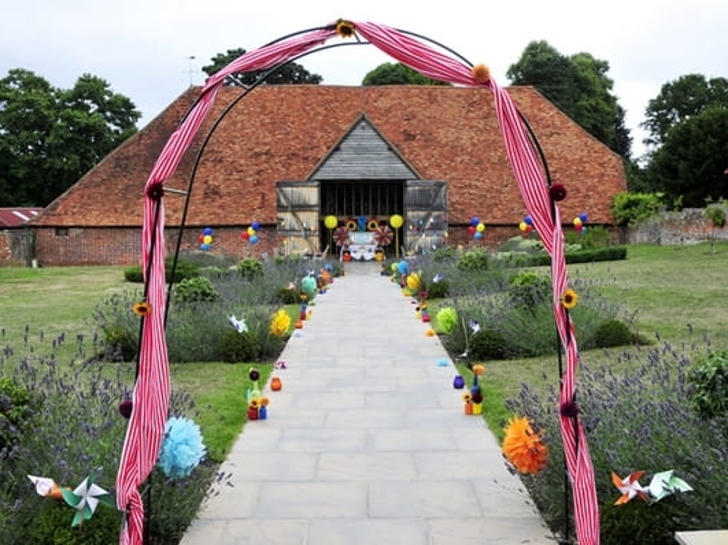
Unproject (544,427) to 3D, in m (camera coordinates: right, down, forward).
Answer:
(1.27, 1.10, 5.10)

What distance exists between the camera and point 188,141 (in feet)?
13.4

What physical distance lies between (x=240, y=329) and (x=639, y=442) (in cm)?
621

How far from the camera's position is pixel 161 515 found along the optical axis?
435cm

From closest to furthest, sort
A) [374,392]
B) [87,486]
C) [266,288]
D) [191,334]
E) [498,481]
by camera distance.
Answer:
[87,486]
[498,481]
[374,392]
[191,334]
[266,288]

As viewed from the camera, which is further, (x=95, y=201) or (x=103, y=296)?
(x=95, y=201)

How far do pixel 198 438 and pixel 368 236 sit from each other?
985 inches

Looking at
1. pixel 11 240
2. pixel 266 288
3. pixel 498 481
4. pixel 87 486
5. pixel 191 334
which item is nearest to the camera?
pixel 87 486

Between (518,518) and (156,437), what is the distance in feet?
7.56

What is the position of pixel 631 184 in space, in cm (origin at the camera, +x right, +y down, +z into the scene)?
(1656, -548, 4483)

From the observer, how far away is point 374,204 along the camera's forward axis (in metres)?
31.2

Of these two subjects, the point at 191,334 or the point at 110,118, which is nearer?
the point at 191,334

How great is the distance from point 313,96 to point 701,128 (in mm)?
21727

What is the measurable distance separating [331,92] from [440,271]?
58.3 ft

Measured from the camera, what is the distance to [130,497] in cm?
371

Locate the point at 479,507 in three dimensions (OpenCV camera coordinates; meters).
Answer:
(0.76, 1.54, 4.76)

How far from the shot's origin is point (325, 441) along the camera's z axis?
629 cm

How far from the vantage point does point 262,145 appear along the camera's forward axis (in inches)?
1229

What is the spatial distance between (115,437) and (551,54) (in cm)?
5080

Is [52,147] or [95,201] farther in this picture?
[52,147]

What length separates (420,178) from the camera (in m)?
28.2

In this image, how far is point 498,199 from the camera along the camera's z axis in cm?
2997

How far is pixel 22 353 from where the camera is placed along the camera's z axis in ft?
34.2
